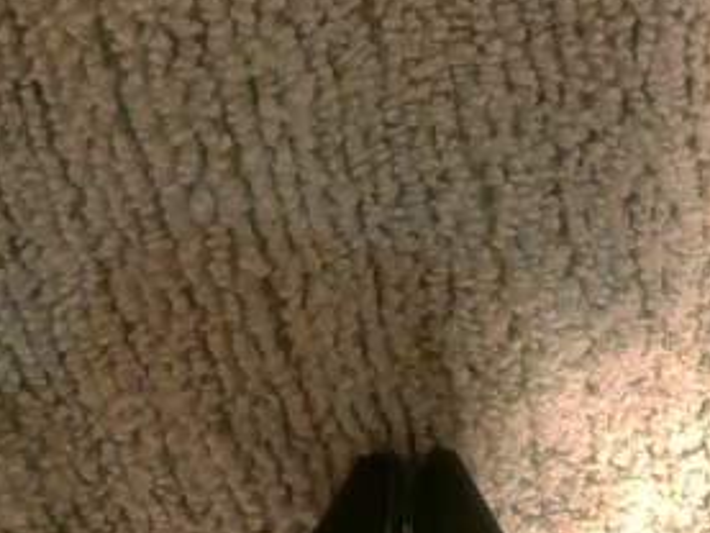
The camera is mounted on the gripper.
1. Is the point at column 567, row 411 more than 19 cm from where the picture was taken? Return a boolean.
false
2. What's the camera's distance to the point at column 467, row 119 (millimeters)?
77
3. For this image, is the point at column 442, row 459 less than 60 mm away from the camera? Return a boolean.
false
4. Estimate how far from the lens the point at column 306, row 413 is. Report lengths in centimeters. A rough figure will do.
9
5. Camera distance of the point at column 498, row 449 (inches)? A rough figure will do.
4
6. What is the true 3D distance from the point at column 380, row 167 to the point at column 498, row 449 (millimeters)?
34
